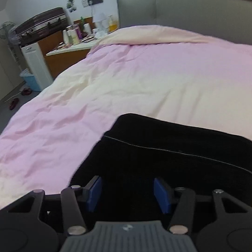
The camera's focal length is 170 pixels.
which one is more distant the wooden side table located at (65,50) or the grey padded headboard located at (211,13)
It would be the wooden side table.

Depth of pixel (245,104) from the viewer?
Maybe 34.6 centimeters.

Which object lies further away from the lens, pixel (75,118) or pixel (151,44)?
Pixel (151,44) lies farther out.

